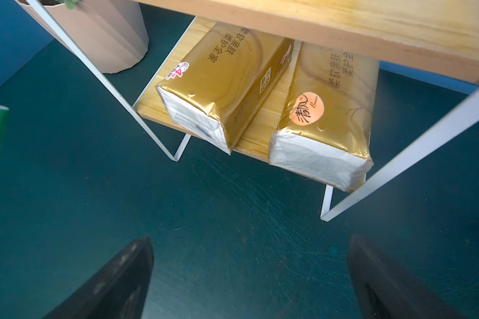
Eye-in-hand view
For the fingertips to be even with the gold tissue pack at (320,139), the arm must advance 92 mm.
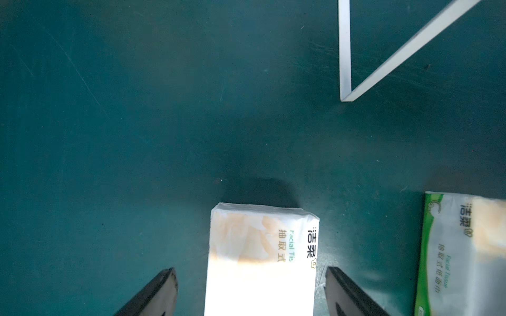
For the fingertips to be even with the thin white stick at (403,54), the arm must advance 68 mm.
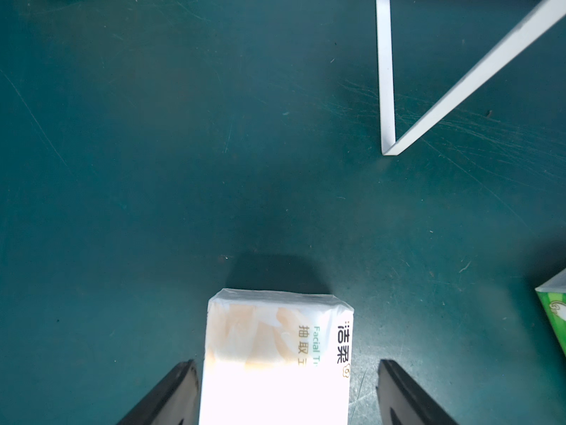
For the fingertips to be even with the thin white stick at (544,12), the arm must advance 33 mm.
